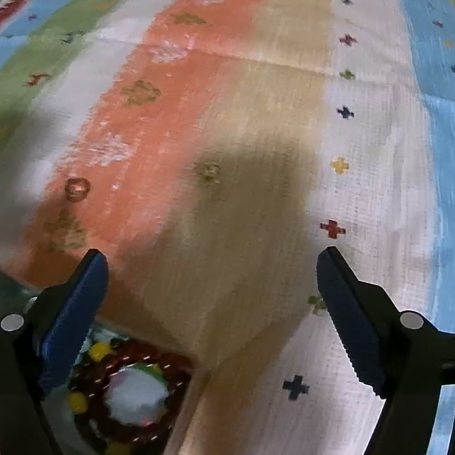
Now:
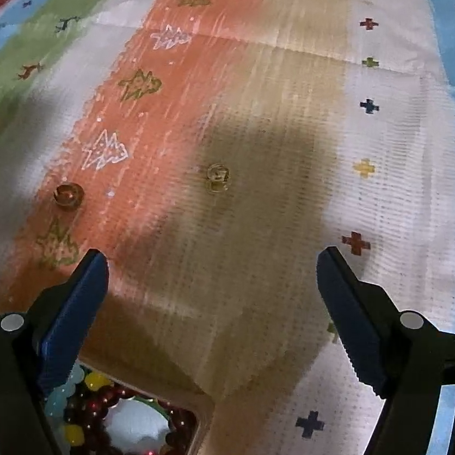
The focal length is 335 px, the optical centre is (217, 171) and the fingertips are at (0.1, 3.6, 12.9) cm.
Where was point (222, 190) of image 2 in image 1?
[214, 183]
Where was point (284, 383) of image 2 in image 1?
[271, 350]
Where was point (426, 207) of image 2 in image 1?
[397, 199]
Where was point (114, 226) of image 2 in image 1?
[118, 214]
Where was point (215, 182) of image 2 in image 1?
[208, 176]
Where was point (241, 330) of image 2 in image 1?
[231, 304]
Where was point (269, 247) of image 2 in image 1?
[255, 232]
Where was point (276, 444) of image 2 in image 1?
[265, 406]
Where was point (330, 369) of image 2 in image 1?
[312, 338]
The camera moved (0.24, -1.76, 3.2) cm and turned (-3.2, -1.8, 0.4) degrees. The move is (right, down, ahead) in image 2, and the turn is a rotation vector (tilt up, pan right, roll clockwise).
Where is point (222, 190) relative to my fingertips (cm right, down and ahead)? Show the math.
In image 1: (214, 183)
Lens distortion: small
With the camera's turn undone = (214, 183) rotated by (3.2, 1.8, -0.4) degrees = (225, 164)
Parallax in y = 164 − 190 = -26 px
Pixels from centre = 164 − 171 = -7 px
Depth = (focal length × move down − pixels from centre × move ahead) ÷ parallax = (335 × (-1.76) − (-7) × 3.2) ÷ (-26) = (-589.6 − (-22.4)) ÷ (-26) = -567.2 ÷ (-26) = 21.8 cm
Right of the camera = (x − centre x) × depth ÷ focal length = (222 − 217) × 21.8 ÷ 335 = 0.3 cm
Down from the camera = (y − centre y) × depth ÷ focal length = (190 − 171) × 21.8 ÷ 335 = 1.2 cm
From the fingertips = (right, down, depth) − fingertips = (0.3, 1.2, 21.8) − (0.1, 3.6, 12.9) = (0.2, -2.4, 8.9) cm
Between the fingers? no
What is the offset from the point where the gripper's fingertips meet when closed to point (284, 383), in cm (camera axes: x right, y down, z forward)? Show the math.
In image 1: (271, 350)
Lens distortion: too large to triangulate
Depth by eye ≈ 15.7 cm
Right of the camera ≈ 3.7 cm
Down from the camera ≈ 11.8 cm
From the fingertips = (right, down, depth) − fingertips = (3.7, 11.8, 15.7) − (0.1, 3.6, 12.9) = (3.6, 8.2, 2.8) cm
Between the fingers? no
